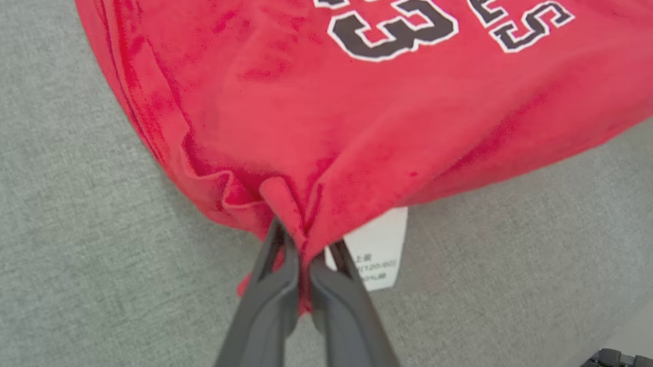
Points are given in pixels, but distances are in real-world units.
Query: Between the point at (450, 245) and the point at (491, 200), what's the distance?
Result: 4.0 cm
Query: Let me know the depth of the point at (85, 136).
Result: 16.1 cm
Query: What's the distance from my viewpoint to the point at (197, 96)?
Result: 17.8 cm
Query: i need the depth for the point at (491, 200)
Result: 21.8 cm
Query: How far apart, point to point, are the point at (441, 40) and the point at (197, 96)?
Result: 14.2 cm
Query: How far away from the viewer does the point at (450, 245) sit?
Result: 20.1 cm
